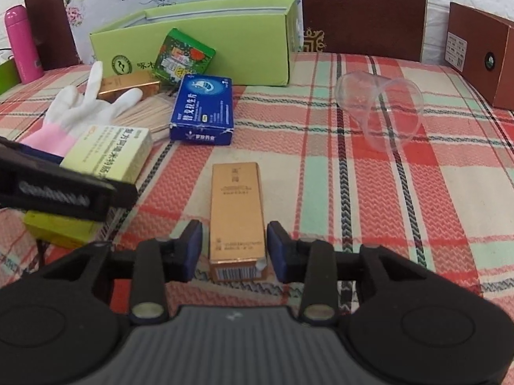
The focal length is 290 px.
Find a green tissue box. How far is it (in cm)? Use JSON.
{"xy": [253, 33], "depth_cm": 30.3}
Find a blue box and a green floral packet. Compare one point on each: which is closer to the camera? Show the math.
Blue box: pixel (203, 109), depth ≈ 26.8 cm
Green floral packet: pixel (183, 54), depth ≈ 32.0 cm
Comparison: 26.8 < 32.0
Answer: blue box
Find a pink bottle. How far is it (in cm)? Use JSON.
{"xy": [17, 24], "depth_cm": 48.2}
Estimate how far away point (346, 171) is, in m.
0.218
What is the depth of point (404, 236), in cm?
16.3
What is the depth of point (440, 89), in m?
0.299
